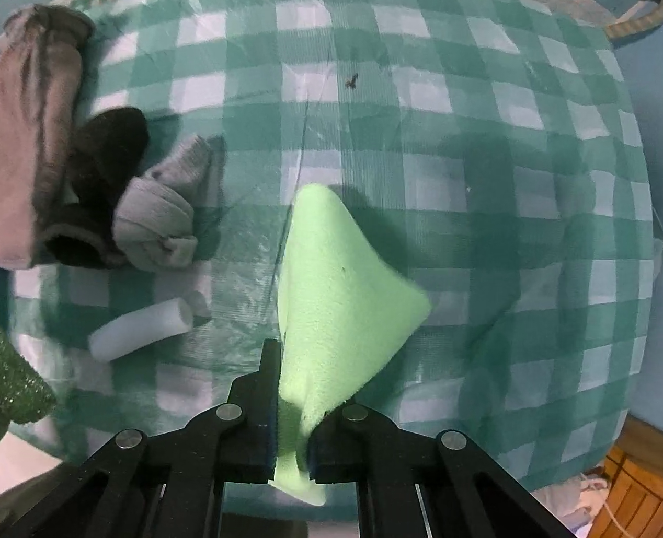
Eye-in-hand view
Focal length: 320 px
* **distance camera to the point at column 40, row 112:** 12.2 cm
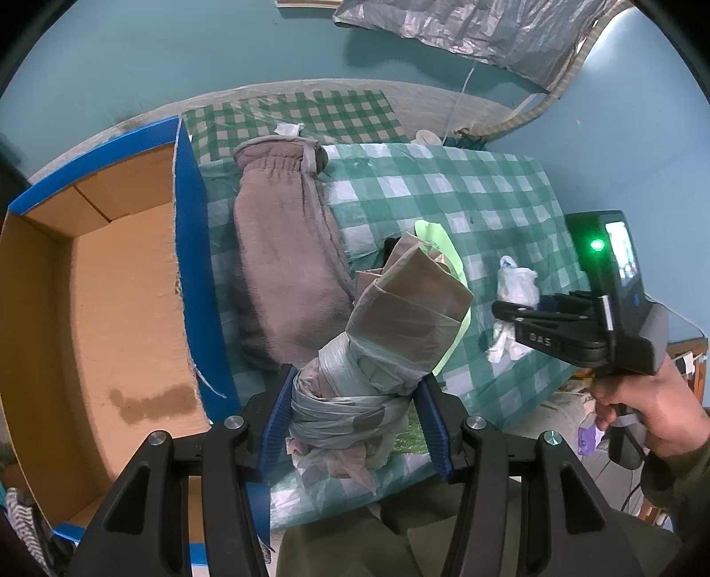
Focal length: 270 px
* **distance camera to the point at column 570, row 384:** 75.4 cm
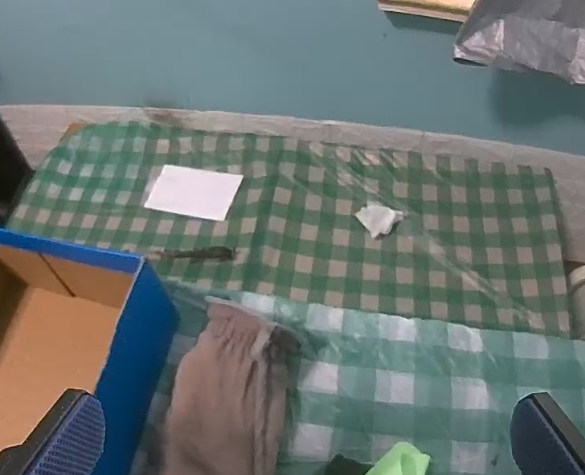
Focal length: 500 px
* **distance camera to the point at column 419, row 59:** 85.1 cm
